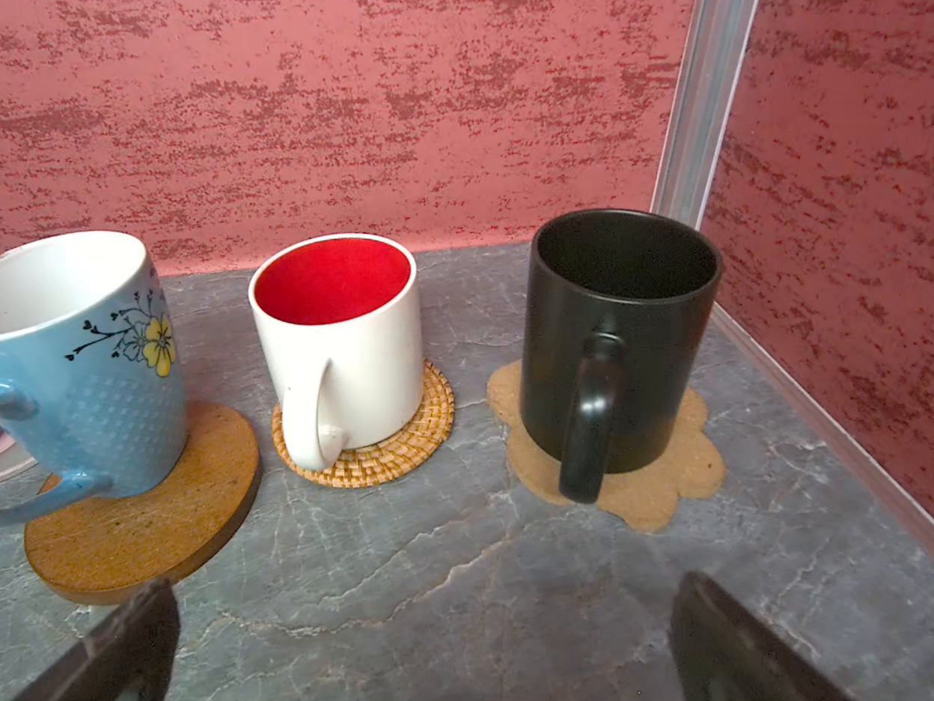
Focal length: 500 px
If the image were mistakenly rotated 180 degrees, which side of centre would the brown disc land on, left or right?
=> right
Should a rope on the brown disc be pulled leftwards to centre it in the frame?
=> no
